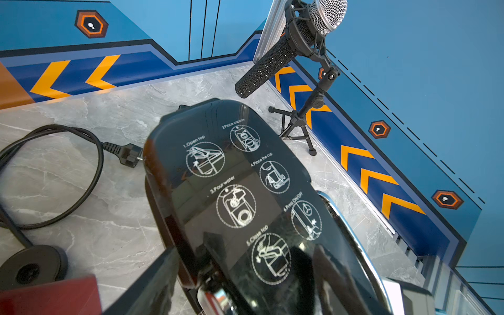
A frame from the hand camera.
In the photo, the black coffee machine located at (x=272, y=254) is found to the right of the gripper.
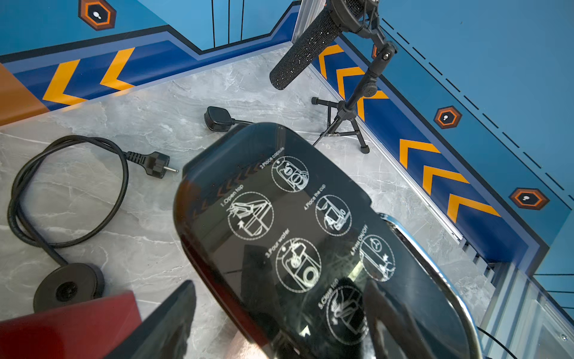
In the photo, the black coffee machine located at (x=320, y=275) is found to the right of the gripper.
